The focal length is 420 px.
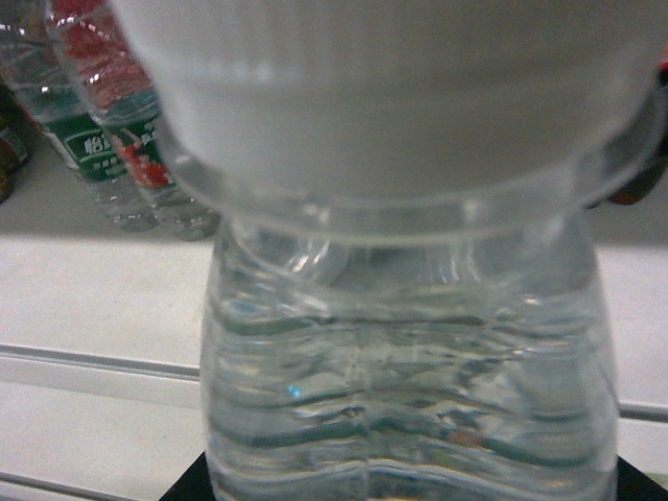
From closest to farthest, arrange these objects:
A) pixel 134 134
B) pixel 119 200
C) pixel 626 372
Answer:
1. pixel 626 372
2. pixel 134 134
3. pixel 119 200

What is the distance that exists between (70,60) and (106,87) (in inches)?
1.06

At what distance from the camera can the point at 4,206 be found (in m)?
0.464

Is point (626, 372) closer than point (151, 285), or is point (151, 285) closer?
point (626, 372)

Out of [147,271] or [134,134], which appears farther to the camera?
[147,271]

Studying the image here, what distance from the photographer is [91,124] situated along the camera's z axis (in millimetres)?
307

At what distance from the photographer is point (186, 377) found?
28.4 centimetres

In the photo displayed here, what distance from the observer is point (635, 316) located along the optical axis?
249mm

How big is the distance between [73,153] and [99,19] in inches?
4.57

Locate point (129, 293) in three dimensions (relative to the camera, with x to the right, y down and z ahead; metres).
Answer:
(-0.176, 0.028, 0.346)

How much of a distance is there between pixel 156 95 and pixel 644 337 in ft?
1.091

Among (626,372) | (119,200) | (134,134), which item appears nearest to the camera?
(626,372)

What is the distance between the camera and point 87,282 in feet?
1.193

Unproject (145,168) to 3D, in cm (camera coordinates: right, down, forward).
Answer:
(-14.3, -6.7, 30.4)

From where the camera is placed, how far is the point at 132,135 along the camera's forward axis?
0.285 metres

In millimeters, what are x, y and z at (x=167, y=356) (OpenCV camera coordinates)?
(-123, 68, 295)

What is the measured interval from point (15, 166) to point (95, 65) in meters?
0.309

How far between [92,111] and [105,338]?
0.541 ft

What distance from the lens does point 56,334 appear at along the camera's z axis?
0.327 meters

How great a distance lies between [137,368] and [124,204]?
14.8cm

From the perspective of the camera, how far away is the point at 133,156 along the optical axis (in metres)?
0.297

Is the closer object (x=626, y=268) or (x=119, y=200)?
(x=626, y=268)

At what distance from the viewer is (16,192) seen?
47.8cm
